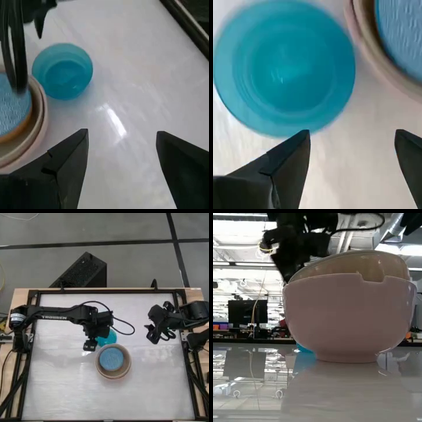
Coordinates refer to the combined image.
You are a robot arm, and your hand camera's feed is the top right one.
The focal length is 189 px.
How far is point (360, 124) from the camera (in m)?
0.191
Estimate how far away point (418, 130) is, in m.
0.197
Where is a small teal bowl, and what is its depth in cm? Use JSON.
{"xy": [282, 67], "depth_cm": 17.6}
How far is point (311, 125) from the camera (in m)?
0.185
